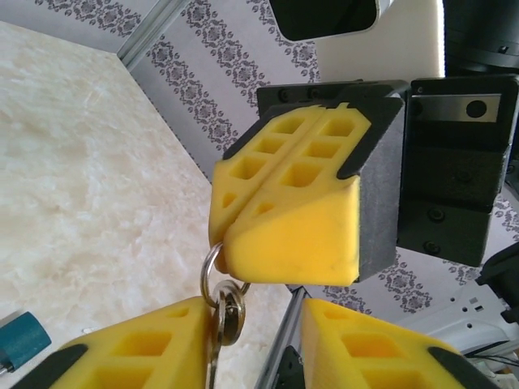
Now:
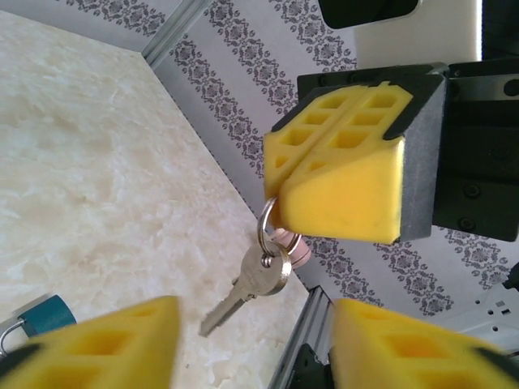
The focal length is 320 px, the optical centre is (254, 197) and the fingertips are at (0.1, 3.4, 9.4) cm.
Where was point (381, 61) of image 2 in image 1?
[344, 74]
